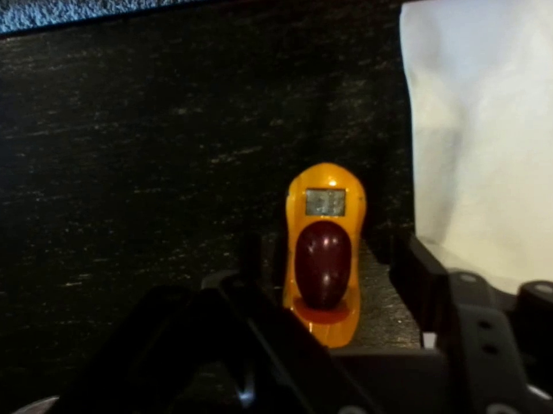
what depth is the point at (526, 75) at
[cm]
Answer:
The camera is 16.3 cm from the point at (526, 75).
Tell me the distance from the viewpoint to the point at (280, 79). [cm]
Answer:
16.7 cm, roughly.
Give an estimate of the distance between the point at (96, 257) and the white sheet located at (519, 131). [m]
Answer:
Looks like 0.181 m.
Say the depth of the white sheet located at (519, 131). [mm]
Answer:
The white sheet located at (519, 131) sits about 166 mm away.
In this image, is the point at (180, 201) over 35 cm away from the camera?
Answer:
No
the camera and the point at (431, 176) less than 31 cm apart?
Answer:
Yes
